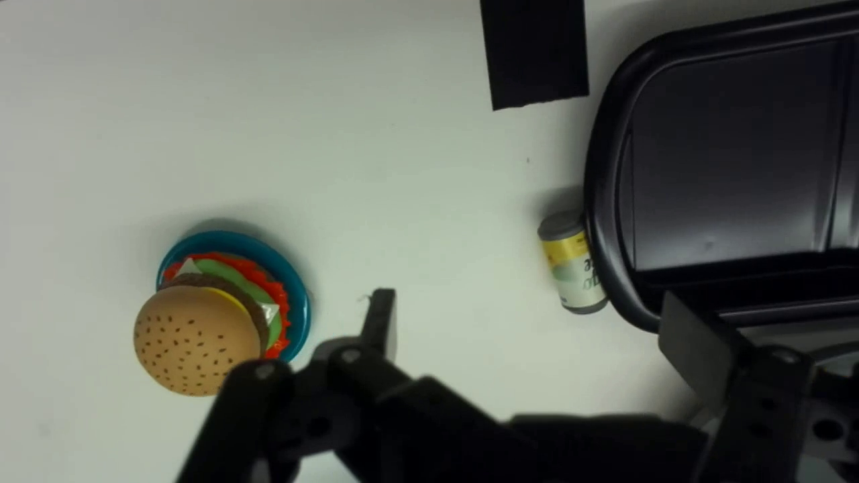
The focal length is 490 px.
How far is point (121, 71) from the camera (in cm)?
26.6
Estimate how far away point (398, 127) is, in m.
0.268
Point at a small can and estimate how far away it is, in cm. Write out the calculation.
Pixel: (562, 227)
Edge pixels: (557, 213), (587, 313)
Size in pixels = sqrt((587 - 557)**2 + (313 - 213)**2) = 104 px
True size ~ 5.8 cm
Depth = focal length * true size / size in pixels = 490 * 5.8 / 104 = 27.3 cm
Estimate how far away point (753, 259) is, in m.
0.280
